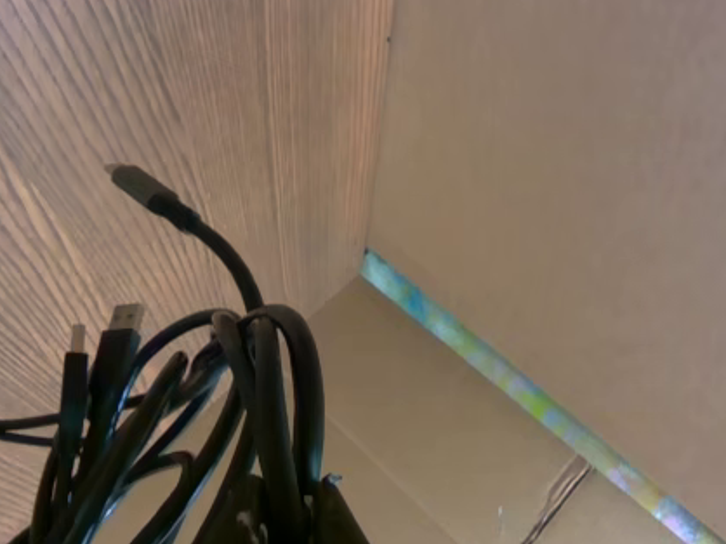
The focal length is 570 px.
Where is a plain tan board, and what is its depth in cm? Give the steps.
Position in the image: (448, 437)
Opposite edges: (383, 470), (469, 367)
Size in the image = √((469 − 383)² + (470 − 367)²) = 134 px
Physical size ≈ 20.8 cm
Depth = focal length × physical size / size in the image = 570 × 20.8 / 134 = 88.5 cm
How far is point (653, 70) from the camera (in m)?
0.406
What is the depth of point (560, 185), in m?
0.534
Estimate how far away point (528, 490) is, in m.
0.775
